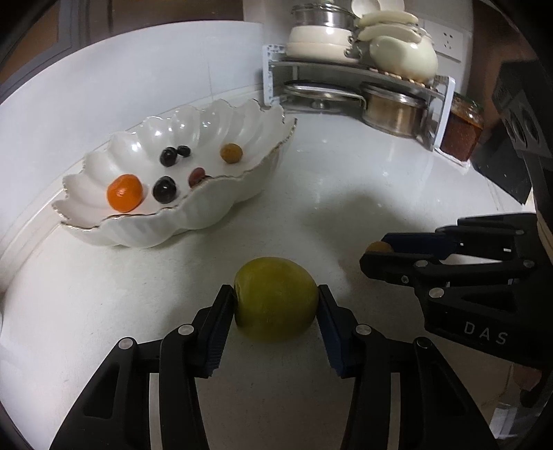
Quick one: how much further out is pixel (306, 137) than the white bowl near (221, 204)? 17.8 centimeters
Checking: how far is the bench near (346, 194) from my camera right now? 21.6 centimeters
Which is further off, the green apple near (275, 299) or pixel (263, 201)? pixel (263, 201)
How far is pixel (315, 414) from where the picture was taken? 8.7 centimeters
Give me the range from the camera to pixel (99, 216). 17.5 centimeters
Need depth of pixel (204, 217) from the camera. 14.5 centimeters
Can you tell how far pixel (163, 226) is from the camera? 12.7 centimeters
the depth at pixel (93, 215)? 16.7 centimeters
